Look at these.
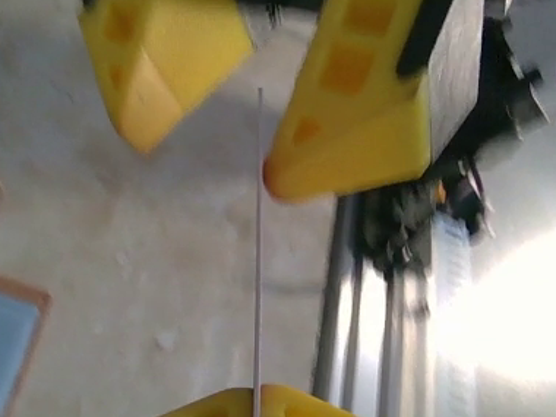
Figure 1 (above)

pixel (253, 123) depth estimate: 18.3 inches
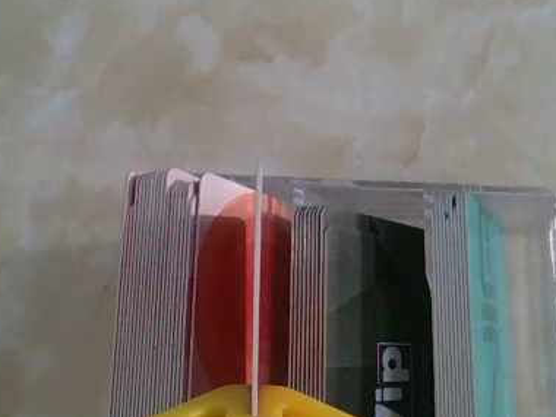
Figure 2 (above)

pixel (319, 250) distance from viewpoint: 5.4 inches
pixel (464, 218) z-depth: 5.6 inches
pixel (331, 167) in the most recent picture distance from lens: 8.1 inches
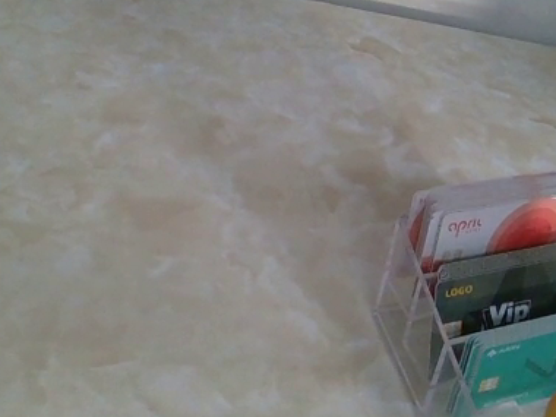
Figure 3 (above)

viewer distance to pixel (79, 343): 11.5 inches
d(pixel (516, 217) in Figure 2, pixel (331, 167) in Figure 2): 2.5 inches
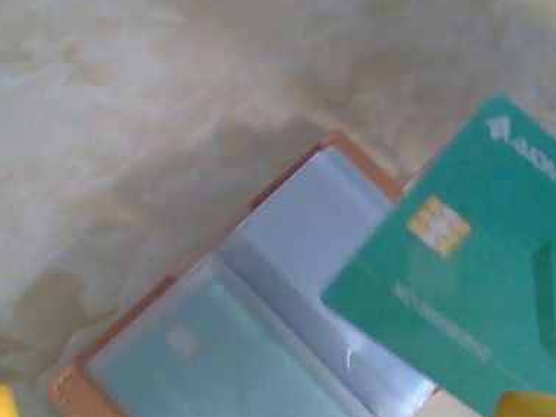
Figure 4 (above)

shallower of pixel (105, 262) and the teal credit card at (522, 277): the teal credit card at (522, 277)
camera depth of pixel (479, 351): 4.9 inches
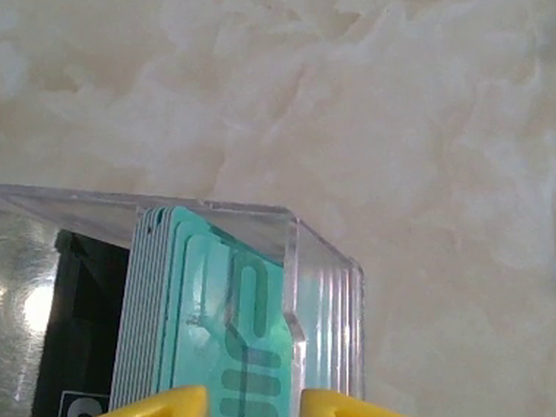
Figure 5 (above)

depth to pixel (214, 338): 4.8 inches
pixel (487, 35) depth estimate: 7.7 inches
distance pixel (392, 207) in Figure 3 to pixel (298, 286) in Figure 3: 3.7 inches
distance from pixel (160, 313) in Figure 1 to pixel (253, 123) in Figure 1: 7.2 inches
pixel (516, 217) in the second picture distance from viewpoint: 7.5 inches
